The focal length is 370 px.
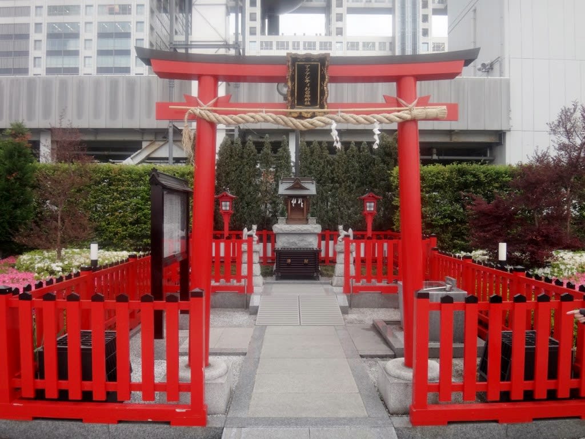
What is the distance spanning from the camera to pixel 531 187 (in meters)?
8.28

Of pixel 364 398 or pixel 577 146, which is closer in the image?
pixel 364 398

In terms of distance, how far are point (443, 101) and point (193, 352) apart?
679 inches

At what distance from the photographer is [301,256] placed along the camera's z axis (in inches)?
375

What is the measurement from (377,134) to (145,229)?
34.7 feet

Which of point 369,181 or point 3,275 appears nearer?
point 3,275

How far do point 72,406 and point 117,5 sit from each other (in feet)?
143

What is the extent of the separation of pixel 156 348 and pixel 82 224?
24.5ft

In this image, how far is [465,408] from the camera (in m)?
3.06

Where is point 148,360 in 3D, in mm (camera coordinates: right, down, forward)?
(-1177, 1153, 3039)

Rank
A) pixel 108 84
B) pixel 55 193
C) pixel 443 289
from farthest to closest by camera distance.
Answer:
1. pixel 108 84
2. pixel 55 193
3. pixel 443 289

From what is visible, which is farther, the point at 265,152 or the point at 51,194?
the point at 265,152

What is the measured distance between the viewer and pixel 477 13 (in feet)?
65.0

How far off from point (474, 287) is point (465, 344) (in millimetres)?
3062

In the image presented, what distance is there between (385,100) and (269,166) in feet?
35.7

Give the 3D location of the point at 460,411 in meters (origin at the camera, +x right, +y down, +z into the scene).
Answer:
(1.39, 1.59, 3.06)

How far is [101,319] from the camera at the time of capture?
3.04m

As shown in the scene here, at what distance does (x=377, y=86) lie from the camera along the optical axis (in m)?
17.2

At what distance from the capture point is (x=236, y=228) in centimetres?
1438

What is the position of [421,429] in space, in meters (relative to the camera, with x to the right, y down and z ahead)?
(1.07, 1.74, 3.07)

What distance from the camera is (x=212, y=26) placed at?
22656mm

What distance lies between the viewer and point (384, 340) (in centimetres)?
549

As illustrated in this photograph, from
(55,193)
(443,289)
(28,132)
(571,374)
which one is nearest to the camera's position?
(571,374)
